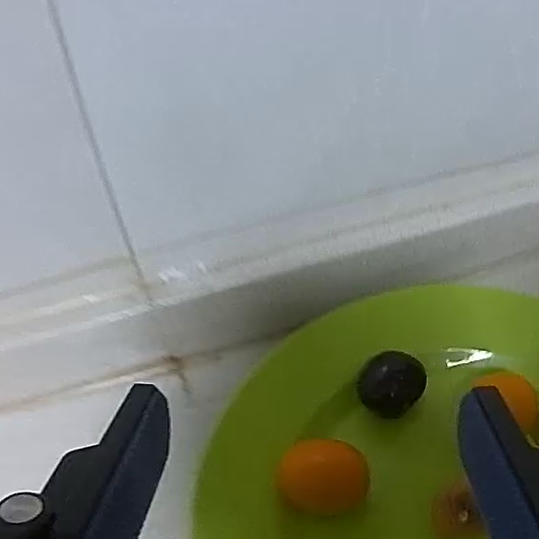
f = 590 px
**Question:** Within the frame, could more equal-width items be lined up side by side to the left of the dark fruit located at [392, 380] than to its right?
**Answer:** yes

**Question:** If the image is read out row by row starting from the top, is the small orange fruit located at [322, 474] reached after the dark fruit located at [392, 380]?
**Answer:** yes

